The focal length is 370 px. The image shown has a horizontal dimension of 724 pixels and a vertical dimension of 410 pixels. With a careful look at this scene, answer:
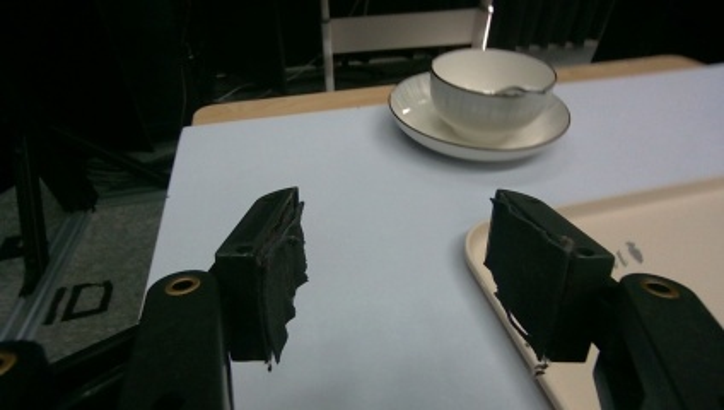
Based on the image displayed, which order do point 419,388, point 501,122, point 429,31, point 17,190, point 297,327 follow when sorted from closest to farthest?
1. point 419,388
2. point 297,327
3. point 501,122
4. point 17,190
5. point 429,31

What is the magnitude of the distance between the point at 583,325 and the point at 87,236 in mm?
1439

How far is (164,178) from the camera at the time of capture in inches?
50.94

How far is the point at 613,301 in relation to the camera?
7.0 cm

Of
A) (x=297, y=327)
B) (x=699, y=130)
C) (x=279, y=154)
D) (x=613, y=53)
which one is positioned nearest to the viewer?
(x=297, y=327)

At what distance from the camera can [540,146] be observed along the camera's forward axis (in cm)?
32.2

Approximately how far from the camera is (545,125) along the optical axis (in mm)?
367

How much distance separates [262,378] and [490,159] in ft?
0.821

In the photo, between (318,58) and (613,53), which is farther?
(318,58)

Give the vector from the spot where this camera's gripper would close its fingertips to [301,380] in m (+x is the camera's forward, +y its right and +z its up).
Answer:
(0.085, -0.042, -0.087)

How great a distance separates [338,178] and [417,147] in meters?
0.093

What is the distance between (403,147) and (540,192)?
0.441 feet

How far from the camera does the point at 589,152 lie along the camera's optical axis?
1.209 ft

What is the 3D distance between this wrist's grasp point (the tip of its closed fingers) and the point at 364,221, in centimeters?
18.1

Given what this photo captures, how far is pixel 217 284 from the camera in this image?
69 millimetres

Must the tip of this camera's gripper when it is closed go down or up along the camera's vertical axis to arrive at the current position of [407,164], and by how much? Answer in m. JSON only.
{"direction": "up", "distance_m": 0.046}

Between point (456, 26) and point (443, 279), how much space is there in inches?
77.12

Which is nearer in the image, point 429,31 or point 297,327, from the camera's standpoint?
point 297,327

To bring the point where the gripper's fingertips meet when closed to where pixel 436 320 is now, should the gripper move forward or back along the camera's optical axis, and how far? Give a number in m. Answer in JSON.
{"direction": "forward", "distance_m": 0.113}

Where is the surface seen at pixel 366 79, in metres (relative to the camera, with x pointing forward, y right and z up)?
(2.131, 0.023, 0.725)

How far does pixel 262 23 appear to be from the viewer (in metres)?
1.555

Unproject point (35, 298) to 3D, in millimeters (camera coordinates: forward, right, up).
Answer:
(1001, -891, -252)

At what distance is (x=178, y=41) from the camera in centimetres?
122.3

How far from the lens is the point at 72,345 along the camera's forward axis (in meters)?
0.897

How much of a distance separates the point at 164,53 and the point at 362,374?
1.358m

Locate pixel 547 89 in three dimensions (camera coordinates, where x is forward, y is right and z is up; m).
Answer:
(0.312, 0.156, 0.098)

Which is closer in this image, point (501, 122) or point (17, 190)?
point (501, 122)
